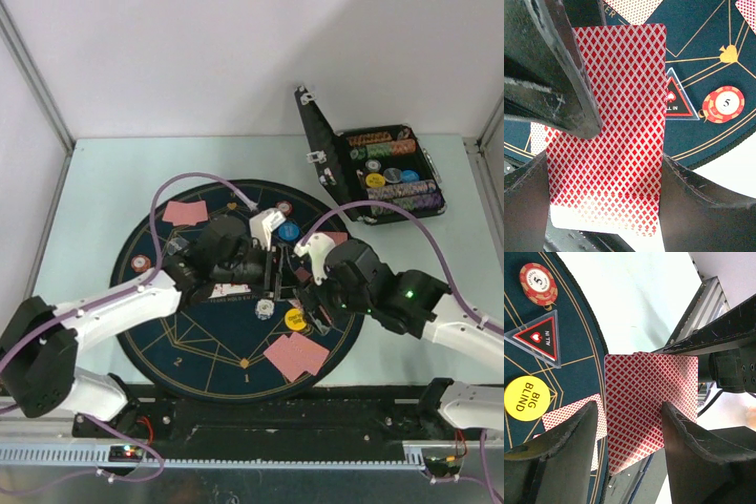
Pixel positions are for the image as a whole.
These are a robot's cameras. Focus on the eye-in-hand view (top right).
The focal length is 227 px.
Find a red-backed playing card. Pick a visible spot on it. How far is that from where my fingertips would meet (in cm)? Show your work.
Where the fingertips would meet: pixel (602, 153), depth ≈ 14.9 cm
Red-backed playing card: pixel (616, 105), depth ≈ 11.4 cm
Ahead = object depth - fingertip depth = 11.4 - 14.9 = -3.5 cm
Right of the fingertips ≈ 0.7 cm
Down from the fingertips ≈ -2.8 cm
Straight-line distance = sqrt(ahead^2 + right^2 + down^2) = sqrt((-3.5)^2 + 0.7^2 + (-2.8)^2) = 4.5 cm
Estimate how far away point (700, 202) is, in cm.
7.0
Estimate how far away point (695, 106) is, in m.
0.281
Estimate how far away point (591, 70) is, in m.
0.112
